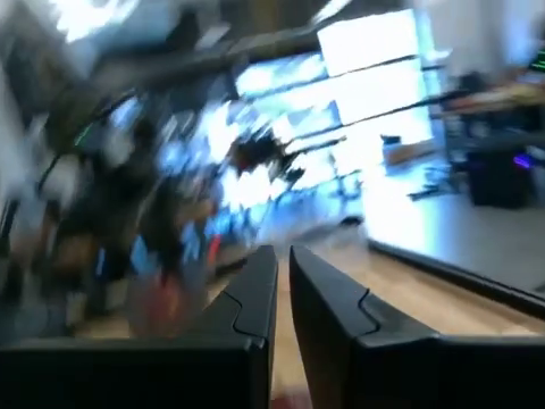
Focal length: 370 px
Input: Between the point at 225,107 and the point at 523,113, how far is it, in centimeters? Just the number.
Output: 276.2
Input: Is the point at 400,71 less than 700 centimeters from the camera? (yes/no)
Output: Yes
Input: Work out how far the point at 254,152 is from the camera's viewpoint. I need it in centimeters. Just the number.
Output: 393.1
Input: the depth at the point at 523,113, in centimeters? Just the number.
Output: 334.8
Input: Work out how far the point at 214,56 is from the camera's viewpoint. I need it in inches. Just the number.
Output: 146.0
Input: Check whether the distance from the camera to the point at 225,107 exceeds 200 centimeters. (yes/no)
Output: Yes
